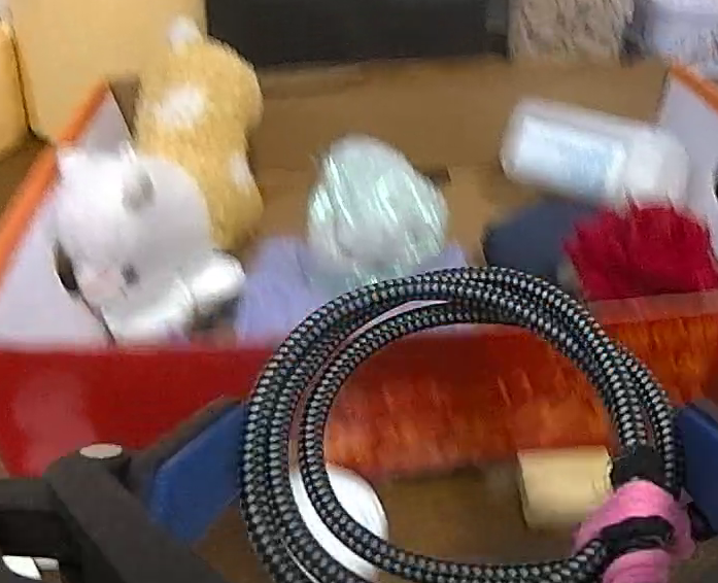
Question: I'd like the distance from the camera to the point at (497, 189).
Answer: About 42.6 centimeters.

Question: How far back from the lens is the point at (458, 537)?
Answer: About 23.8 centimeters.

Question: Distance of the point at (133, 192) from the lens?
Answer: About 28.4 centimeters.

